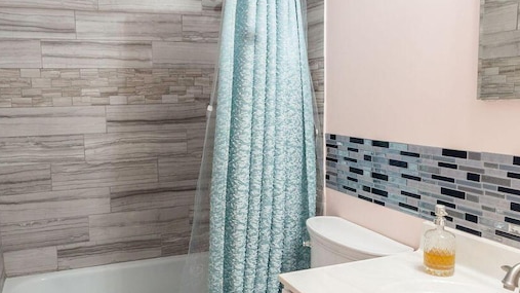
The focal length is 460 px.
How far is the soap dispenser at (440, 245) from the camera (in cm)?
128.5
